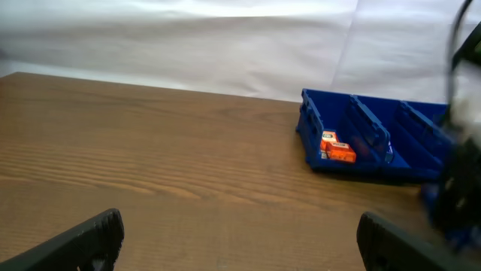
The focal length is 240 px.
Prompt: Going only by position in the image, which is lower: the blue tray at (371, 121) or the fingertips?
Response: The fingertips are lower in the image.

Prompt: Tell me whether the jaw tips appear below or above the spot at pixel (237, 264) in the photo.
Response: The jaw tips appear above the spot at pixel (237, 264) in the photo.

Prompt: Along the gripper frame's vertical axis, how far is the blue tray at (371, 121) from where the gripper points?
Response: It's 77 mm down in the gripper's frame.

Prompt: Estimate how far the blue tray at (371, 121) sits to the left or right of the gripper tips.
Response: Something like 197 mm to the right.

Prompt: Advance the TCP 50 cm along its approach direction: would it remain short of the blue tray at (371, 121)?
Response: No

